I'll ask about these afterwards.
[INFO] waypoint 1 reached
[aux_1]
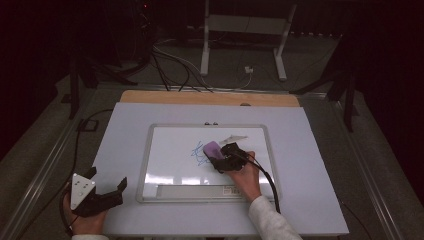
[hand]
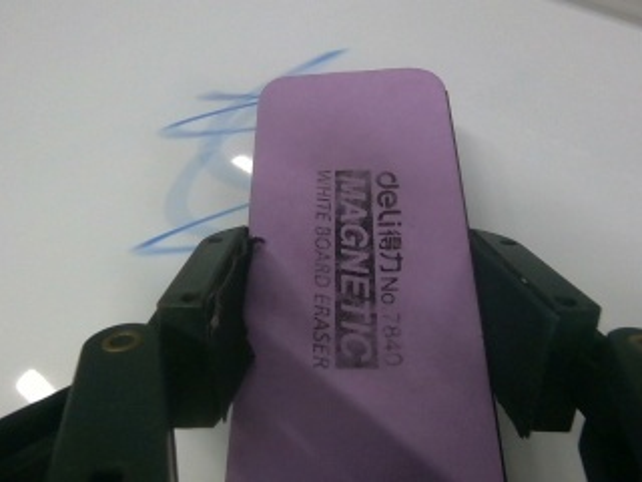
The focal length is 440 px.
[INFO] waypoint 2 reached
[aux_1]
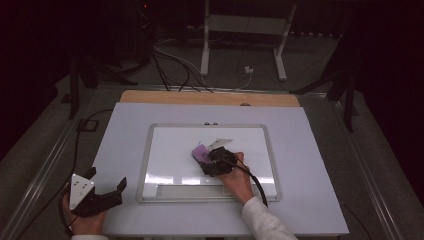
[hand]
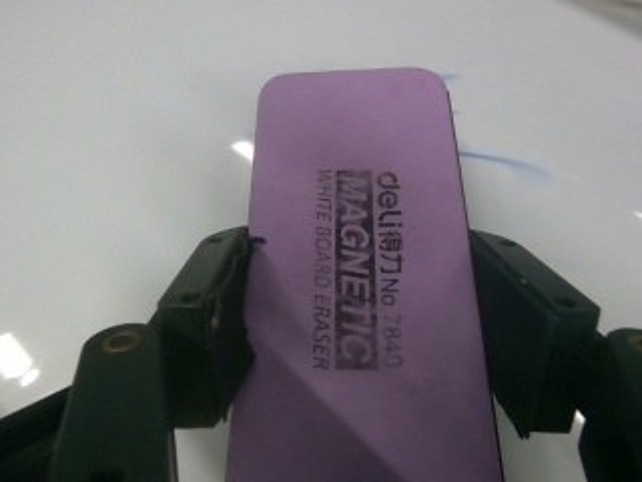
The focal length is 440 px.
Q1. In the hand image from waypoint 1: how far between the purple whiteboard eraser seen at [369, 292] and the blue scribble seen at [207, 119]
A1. 100 mm.

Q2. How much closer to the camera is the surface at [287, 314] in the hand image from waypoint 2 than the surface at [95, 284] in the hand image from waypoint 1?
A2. 47 mm.

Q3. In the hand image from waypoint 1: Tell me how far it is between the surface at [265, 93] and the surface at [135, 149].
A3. 70 mm.

